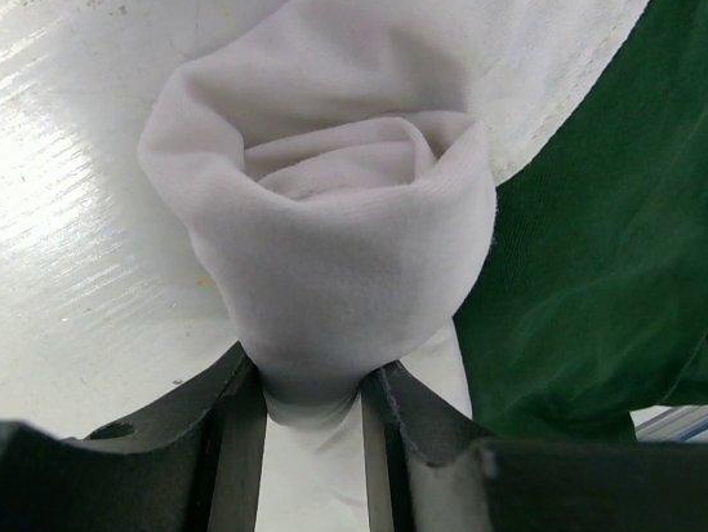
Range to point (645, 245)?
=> 17.2cm
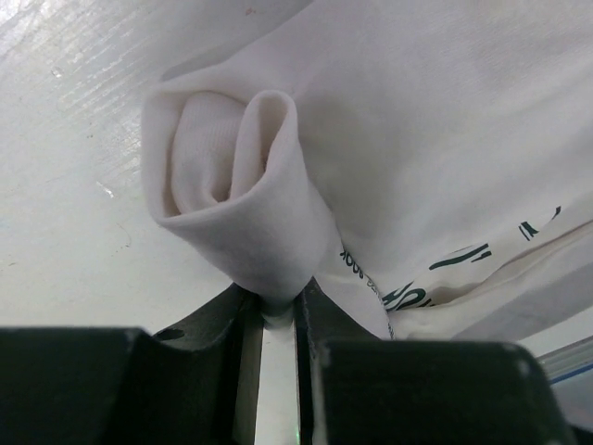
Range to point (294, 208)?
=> 10.6cm
